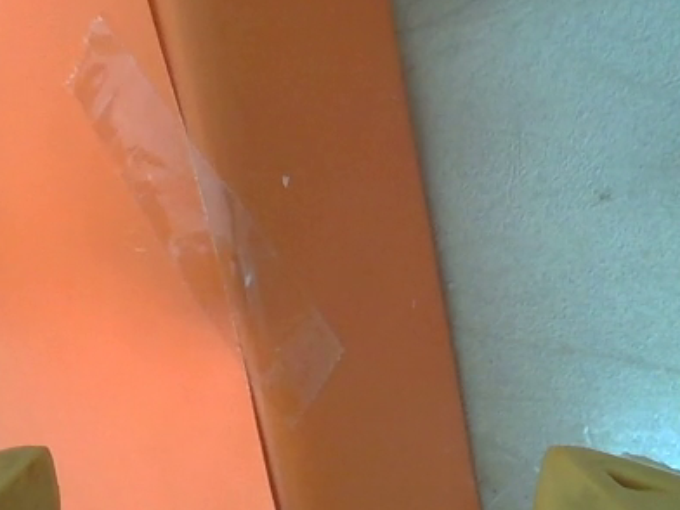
Vertical offset of the tape at (210, 236) w.r.t. gripper axis, end-effector frame. Use inches. Number only. Count up as positive.
=> +0.8
how far sideways is the tape at (210, 236) from the tool tip
Use inches. Number only. Count left as positive.
=> +0.6
how far is the tape at (210, 236) in front of gripper along the direction its pointing
Use inches. Number only.
=> 1.3
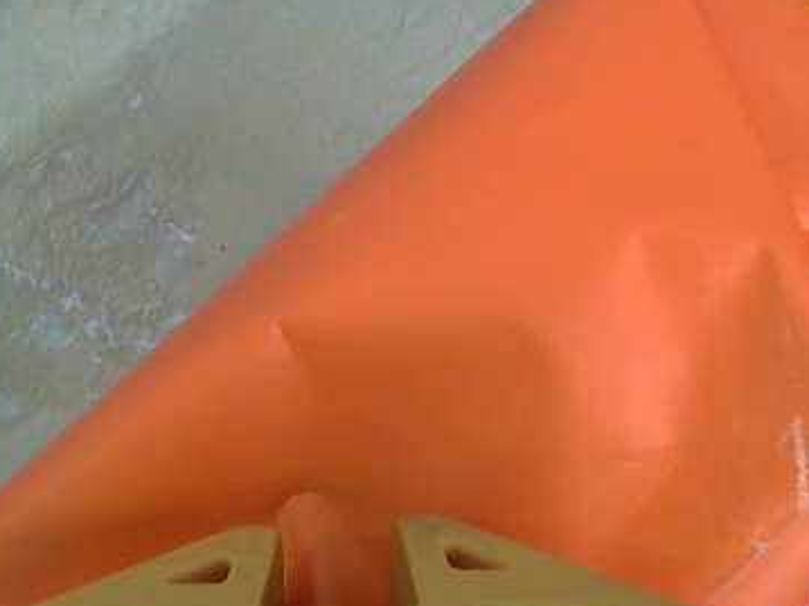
Vertical offset of the paper at (562, 314) w.r.t. gripper axis, end-effector frame. Use inches. Number only. Count up as positive.
=> +1.0
how far sideways is the paper at (562, 314) from the tool tip
Use inches. Number only. Use signs: + is left.
=> -0.9
how far is the paper at (562, 314) in front of gripper along the direction its pointing
Use inches. Number only.
=> 0.4
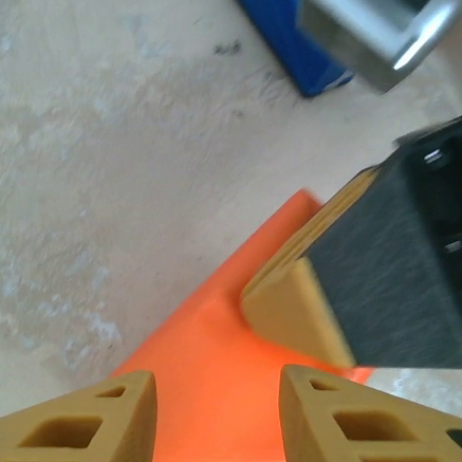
how far is the paper at (226, 333) in front of gripper along the direction its pointing
Use inches. Number only.
=> 2.0
